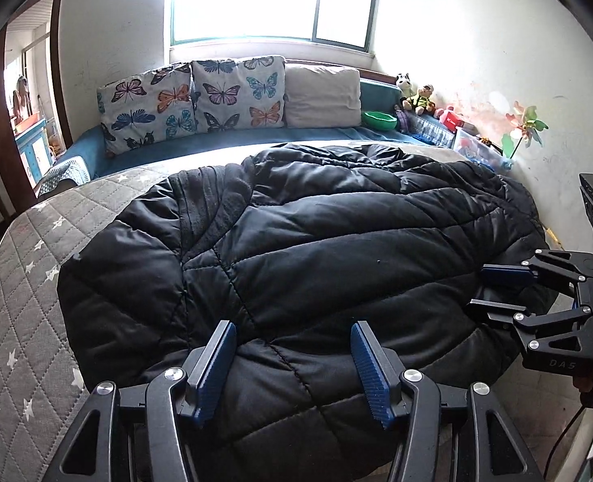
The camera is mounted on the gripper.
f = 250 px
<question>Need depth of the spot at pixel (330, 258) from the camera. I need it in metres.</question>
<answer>It's 0.137 m away.</answer>
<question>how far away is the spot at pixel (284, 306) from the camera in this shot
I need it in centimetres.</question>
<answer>I'd estimate 12.0 cm.</answer>
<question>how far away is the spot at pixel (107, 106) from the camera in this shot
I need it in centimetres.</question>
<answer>92.8 cm or so.</answer>
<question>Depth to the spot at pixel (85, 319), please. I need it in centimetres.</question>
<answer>Around 8.8 cm.</answer>
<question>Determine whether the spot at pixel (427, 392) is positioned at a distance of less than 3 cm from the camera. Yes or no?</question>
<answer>No.</answer>
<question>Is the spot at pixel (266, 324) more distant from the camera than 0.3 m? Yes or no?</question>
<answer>No.</answer>
